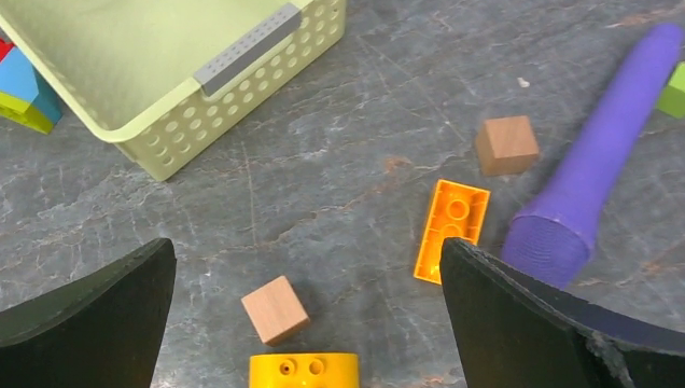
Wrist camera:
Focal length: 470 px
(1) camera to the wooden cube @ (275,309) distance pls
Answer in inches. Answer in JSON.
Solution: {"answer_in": 10.7}
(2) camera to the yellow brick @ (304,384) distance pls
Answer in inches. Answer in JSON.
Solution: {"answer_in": 9.9}
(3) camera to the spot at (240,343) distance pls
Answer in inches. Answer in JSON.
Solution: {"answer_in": 11.6}
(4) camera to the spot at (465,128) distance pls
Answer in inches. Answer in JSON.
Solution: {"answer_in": 13.9}
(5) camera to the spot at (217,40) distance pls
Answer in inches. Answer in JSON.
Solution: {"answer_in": 15.1}
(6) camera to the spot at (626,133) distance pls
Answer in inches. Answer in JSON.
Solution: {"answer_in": 12.3}
